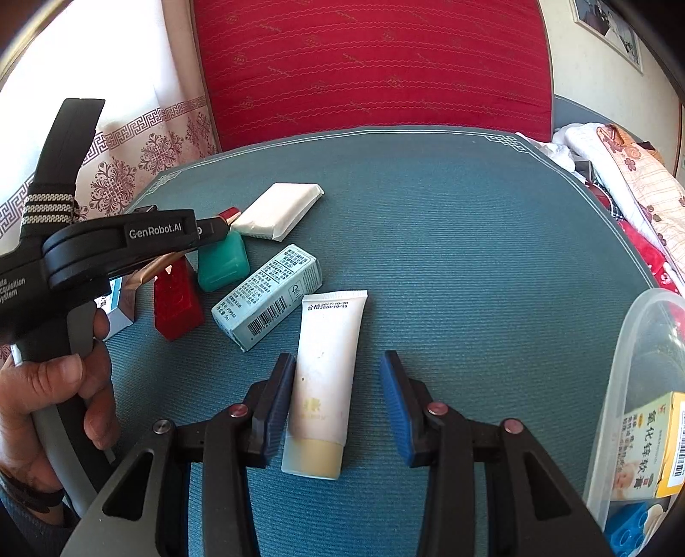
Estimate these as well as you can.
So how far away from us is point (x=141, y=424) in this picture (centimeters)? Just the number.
11.2
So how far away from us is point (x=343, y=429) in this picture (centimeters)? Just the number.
9.9
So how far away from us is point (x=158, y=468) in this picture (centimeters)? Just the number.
4.6
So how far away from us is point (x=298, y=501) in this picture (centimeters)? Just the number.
8.7
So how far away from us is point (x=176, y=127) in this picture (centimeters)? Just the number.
62.1
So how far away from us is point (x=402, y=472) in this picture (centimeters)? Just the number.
9.0
